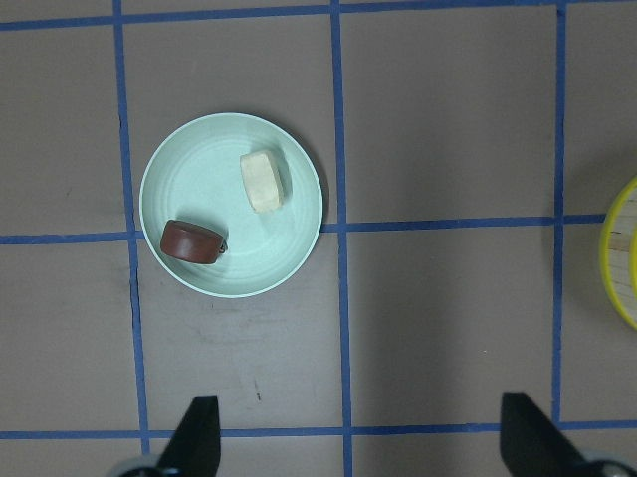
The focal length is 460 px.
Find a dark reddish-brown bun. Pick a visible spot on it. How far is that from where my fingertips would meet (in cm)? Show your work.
Where the fingertips would meet: at (356, 405), depth ≈ 16.0 cm
Dark reddish-brown bun: at (191, 241), depth ≈ 48.2 cm
Forward = object depth − fingertip depth = 48.2 − 16.0 = 32.2 cm
Right of the fingertips ≈ -14.9 cm
Down from the fingertips ≈ -5.4 cm
Distance = √(forward² + right² + down²) = √(32.2² + (-14.9)² + (-5.4)²) = 35.9 cm
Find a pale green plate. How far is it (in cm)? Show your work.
Location: (204, 164)
Opposite edges: (231, 112), (231, 297)
Size in the image = 297 − 112 = 185 px
True size ≈ 20.2 cm
Distance from the camera = focal length × true size ÷ size in the image = 460 × 20.2 ÷ 185 = 50.2 cm
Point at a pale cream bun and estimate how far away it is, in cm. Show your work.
Location: (264, 181)
Opposite edges: (254, 152), (270, 211)
Size in the image = √((270 − 254)² + (211 − 152)²) = 61 px
True size ≈ 6.2 cm
Distance from the camera = focal length × true size ÷ size in the image = 460 × 6.2 ÷ 61 = 46.8 cm
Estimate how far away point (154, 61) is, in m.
0.514
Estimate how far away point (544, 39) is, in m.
0.501
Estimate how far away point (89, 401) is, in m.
0.549
